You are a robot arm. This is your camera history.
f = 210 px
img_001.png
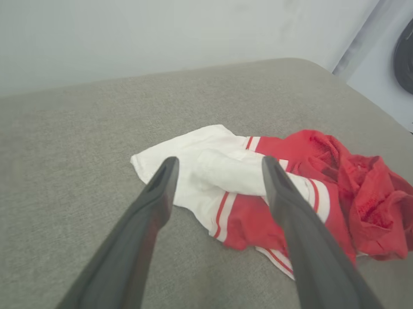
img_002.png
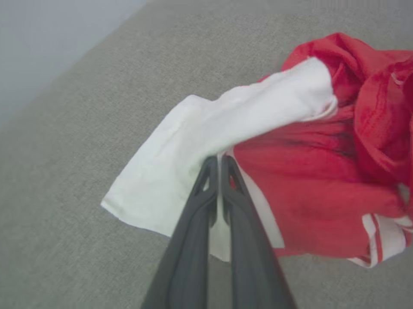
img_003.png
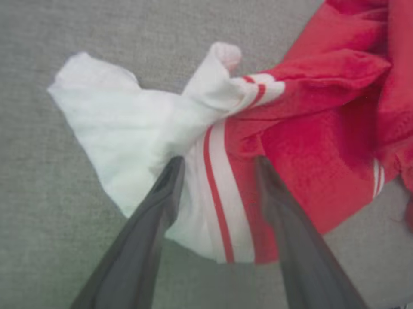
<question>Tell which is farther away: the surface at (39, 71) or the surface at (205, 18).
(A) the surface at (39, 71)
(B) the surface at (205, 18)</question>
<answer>(B) the surface at (205, 18)</answer>
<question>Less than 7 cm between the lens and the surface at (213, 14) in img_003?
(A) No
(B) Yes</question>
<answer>(A) No</answer>
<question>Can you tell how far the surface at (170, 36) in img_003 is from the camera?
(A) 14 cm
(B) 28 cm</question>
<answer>(A) 14 cm</answer>
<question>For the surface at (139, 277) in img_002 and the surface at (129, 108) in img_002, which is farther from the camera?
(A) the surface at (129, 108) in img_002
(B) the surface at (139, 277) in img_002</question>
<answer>(A) the surface at (129, 108) in img_002</answer>
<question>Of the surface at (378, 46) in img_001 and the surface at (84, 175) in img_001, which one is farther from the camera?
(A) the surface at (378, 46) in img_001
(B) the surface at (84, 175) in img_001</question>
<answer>(A) the surface at (378, 46) in img_001</answer>
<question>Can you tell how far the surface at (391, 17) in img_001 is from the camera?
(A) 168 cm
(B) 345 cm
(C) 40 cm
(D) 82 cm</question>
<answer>(D) 82 cm</answer>
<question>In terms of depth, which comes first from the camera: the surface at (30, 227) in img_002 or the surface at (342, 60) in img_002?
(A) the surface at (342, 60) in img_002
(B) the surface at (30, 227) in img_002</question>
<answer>(A) the surface at (342, 60) in img_002</answer>
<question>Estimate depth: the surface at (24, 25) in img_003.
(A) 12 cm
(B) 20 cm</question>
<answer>(A) 12 cm</answer>
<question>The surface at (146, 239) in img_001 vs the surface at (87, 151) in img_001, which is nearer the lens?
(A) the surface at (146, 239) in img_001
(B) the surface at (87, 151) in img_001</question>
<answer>(A) the surface at (146, 239) in img_001</answer>
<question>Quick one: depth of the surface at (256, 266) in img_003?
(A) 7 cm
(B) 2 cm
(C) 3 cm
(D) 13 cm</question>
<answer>(D) 13 cm</answer>
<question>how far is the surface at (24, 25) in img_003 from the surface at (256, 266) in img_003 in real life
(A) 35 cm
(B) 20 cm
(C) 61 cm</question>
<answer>(B) 20 cm</answer>
